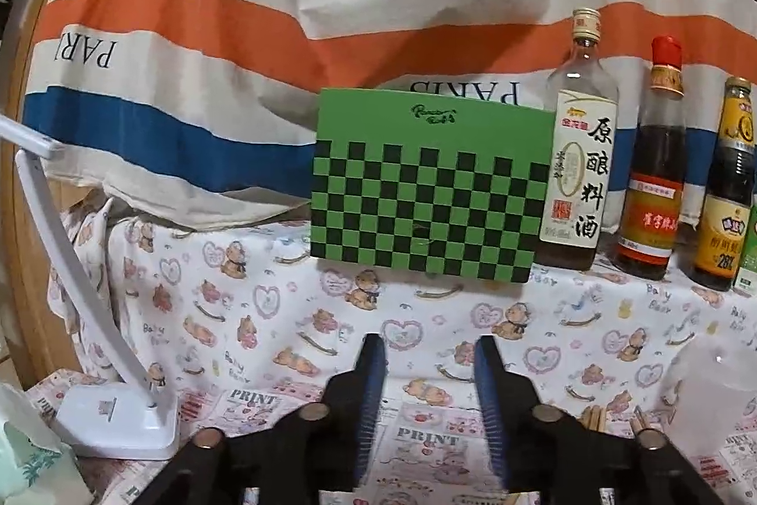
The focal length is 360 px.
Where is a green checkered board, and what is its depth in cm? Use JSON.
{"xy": [435, 208], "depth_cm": 25.7}
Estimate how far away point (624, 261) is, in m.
0.329
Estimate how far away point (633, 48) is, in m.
0.278
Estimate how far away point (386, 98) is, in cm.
23.6
